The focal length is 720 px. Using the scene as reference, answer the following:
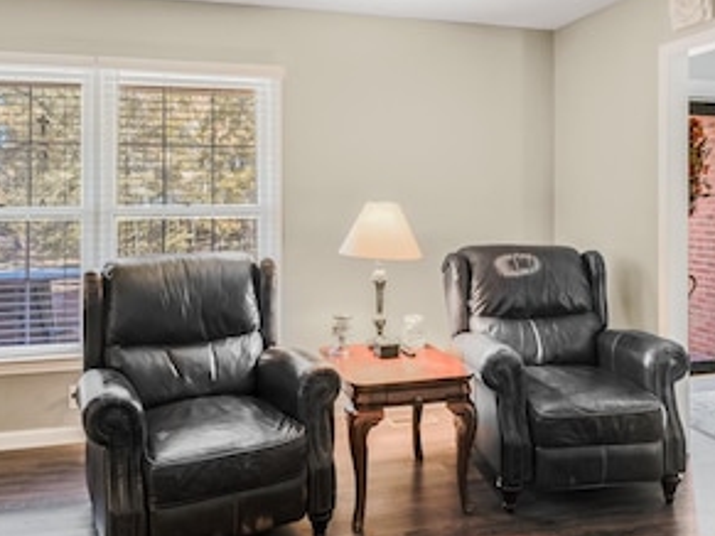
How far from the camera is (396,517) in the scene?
3053 mm

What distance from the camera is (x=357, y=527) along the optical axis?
2925 millimetres

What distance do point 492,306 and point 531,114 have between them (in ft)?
5.27

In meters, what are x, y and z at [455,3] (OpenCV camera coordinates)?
(0.57, -1.53, 3.96)

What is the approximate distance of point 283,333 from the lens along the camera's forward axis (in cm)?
424

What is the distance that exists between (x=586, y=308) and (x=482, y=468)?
983 mm

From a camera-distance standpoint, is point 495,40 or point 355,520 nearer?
point 355,520

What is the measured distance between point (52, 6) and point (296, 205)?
170 cm

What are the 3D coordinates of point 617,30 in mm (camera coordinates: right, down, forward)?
(1500, -1367, 3939)

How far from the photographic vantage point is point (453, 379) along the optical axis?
3.01 meters

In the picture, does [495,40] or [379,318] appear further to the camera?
[495,40]

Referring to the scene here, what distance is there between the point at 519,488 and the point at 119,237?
2.45 metres

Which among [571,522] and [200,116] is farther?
[200,116]

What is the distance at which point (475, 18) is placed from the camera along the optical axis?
4.28 meters

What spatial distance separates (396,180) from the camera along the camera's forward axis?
4.36 m

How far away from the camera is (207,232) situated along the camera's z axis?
4.14 metres

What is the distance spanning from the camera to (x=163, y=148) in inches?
158

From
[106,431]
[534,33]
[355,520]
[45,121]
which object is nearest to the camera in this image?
[106,431]

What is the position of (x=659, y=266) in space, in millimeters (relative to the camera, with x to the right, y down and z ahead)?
(1578, -17, 3701)

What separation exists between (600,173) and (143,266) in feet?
8.65

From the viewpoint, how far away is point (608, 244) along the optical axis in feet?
13.6

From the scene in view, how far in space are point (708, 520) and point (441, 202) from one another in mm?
2239

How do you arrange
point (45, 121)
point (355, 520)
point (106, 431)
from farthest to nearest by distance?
point (45, 121) > point (355, 520) > point (106, 431)
